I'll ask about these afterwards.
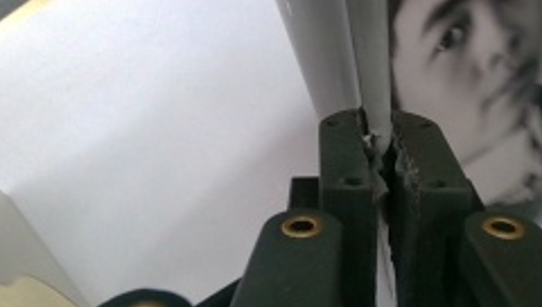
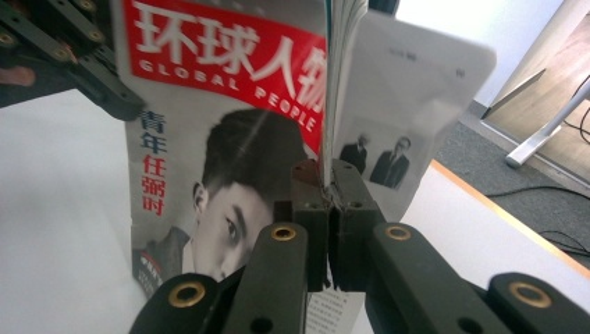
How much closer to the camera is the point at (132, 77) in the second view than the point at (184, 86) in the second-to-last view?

18.5 cm

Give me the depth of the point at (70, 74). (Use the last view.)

Approximately 17.3 cm

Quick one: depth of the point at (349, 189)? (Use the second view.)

Approximately 8.8 cm

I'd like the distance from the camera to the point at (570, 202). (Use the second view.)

Approximately 132.2 cm

